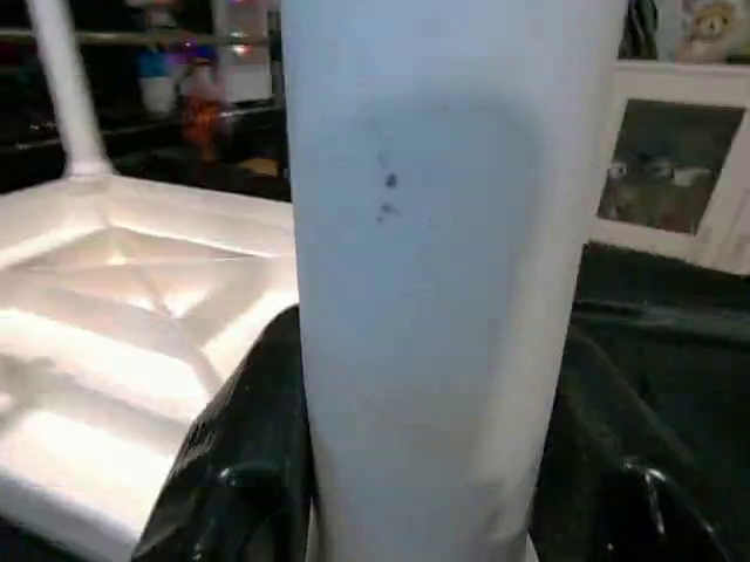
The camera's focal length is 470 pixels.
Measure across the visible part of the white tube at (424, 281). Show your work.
True size ≈ 3.6 cm
Endpoints: (300, 281), (574, 281)
Apparent size = 574 − 300 = 274 px
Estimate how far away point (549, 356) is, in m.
0.06
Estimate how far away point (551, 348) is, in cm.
6.2
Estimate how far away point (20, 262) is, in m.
0.40
